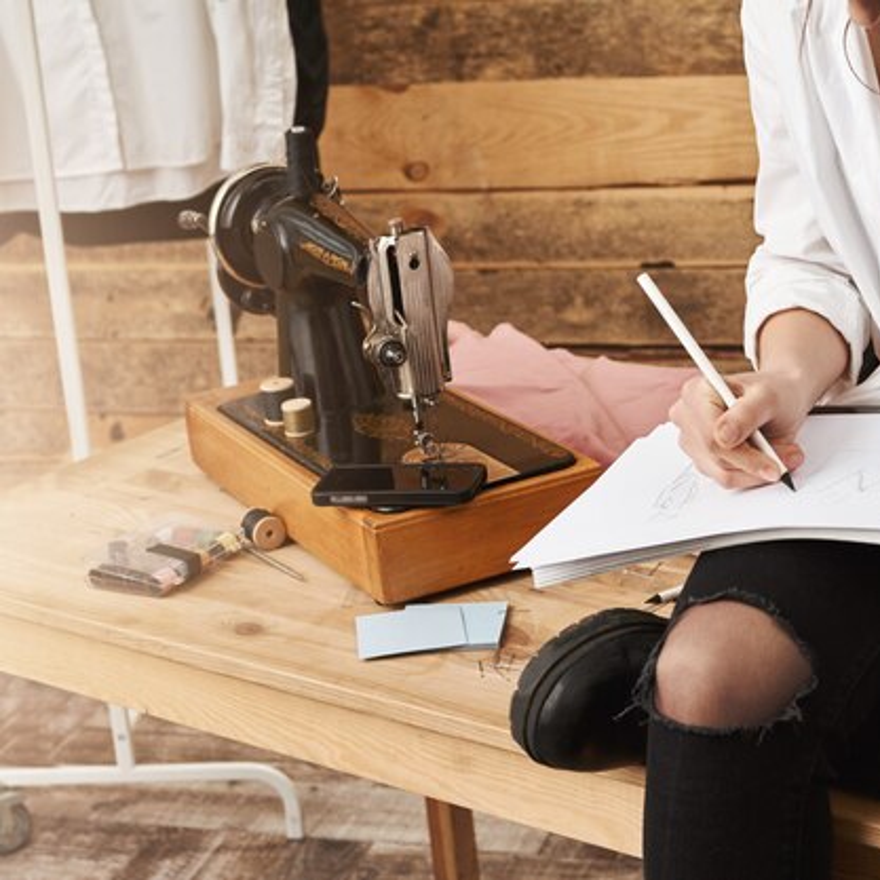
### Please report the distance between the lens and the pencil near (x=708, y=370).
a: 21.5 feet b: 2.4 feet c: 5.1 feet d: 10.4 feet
c

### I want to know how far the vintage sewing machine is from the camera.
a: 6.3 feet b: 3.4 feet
a

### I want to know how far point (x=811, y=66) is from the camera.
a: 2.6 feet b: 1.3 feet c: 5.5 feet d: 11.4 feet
c

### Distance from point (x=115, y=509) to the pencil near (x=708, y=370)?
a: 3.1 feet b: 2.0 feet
b

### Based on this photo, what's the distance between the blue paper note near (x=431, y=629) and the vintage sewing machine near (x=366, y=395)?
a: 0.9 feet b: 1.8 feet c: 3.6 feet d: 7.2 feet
a

